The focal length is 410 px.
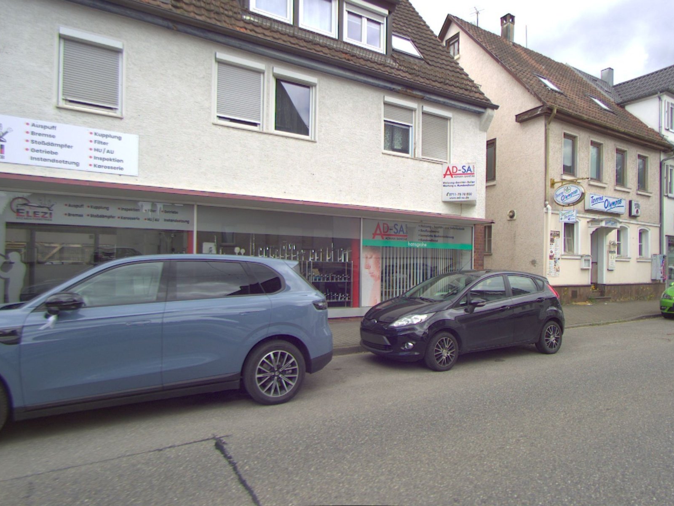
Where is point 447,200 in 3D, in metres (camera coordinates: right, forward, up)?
(3.12, 11.63, 1.41)

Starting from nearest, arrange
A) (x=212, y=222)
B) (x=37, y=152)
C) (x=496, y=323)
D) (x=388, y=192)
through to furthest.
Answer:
(x=496, y=323), (x=37, y=152), (x=212, y=222), (x=388, y=192)

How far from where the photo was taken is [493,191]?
610 inches

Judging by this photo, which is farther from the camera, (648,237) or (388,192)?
(648,237)

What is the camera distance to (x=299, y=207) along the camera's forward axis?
379 inches

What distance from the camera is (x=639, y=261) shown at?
1680 centimetres

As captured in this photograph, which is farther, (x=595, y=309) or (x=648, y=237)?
(x=648, y=237)

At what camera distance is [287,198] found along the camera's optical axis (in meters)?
8.59

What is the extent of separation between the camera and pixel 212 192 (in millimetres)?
7993

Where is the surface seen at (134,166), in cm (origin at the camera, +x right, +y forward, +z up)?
(-379, 798, 155)

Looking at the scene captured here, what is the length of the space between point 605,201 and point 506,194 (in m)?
3.99

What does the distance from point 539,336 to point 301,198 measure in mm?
5556

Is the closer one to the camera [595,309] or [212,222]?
[212,222]

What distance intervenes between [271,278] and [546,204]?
1176 cm

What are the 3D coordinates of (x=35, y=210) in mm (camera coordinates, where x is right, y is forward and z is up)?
(-5141, 7350, 701)

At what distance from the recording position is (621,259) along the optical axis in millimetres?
16130

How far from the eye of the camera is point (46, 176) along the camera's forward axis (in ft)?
22.3

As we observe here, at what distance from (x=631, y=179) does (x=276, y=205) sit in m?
15.4

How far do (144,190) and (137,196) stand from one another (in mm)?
294

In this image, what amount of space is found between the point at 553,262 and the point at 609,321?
11.1 ft

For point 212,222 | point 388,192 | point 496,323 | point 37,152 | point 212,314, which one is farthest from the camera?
point 388,192

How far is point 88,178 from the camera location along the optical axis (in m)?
7.62

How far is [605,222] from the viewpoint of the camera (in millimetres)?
14651
